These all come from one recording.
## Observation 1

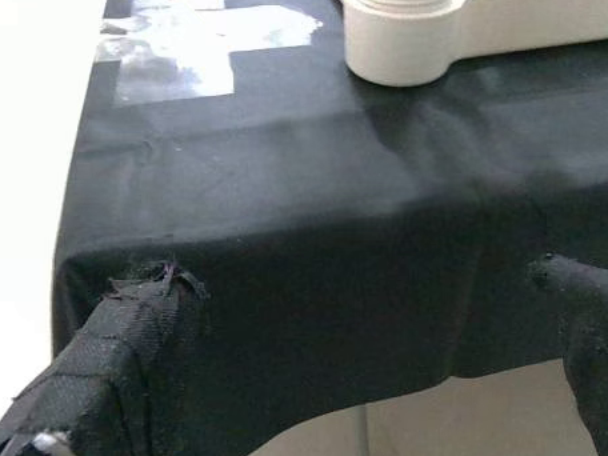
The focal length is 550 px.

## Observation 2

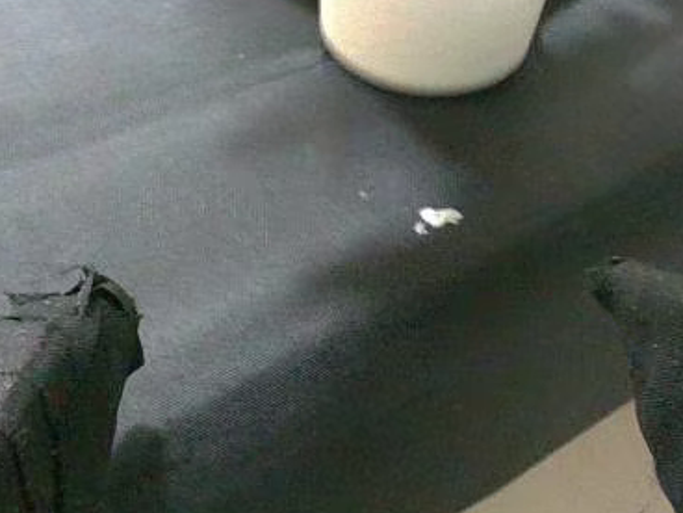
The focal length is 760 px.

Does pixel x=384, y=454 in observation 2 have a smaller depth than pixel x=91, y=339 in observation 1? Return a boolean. False
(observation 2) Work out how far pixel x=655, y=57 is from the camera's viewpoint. ~0.206 m
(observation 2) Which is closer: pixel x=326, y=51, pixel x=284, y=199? Pixel x=284, y=199
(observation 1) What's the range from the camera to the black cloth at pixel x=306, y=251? ~0.190 m
